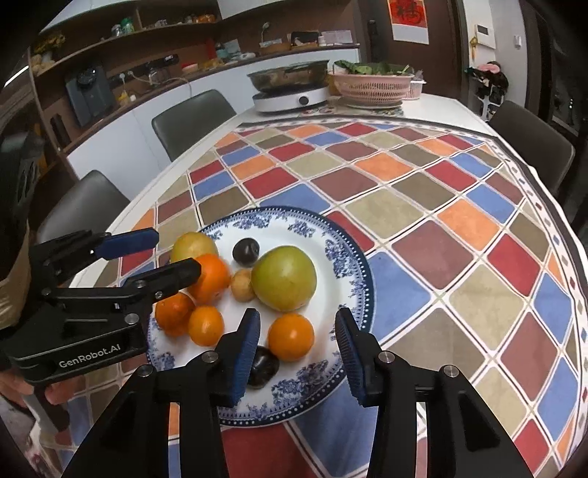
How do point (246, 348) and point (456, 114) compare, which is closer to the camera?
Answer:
point (246, 348)
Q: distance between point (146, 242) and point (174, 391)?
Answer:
14.0 cm
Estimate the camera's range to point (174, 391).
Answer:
6.1 cm
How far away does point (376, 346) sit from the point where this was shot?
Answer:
8.6 cm
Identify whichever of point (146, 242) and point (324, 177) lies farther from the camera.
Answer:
point (324, 177)
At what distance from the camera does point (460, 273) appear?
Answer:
17.0 cm
